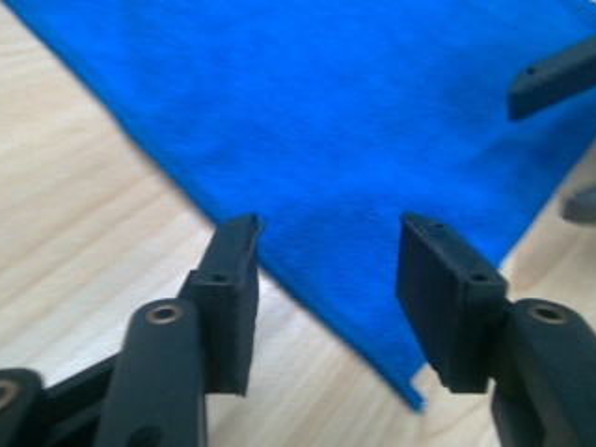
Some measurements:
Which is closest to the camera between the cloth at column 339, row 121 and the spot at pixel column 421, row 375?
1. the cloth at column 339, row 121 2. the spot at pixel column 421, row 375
2.
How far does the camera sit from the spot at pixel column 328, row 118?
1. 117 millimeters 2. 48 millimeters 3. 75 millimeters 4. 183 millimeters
4.
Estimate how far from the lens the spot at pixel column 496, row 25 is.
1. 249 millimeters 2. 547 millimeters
1.
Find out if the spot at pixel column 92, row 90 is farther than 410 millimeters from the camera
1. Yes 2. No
2.
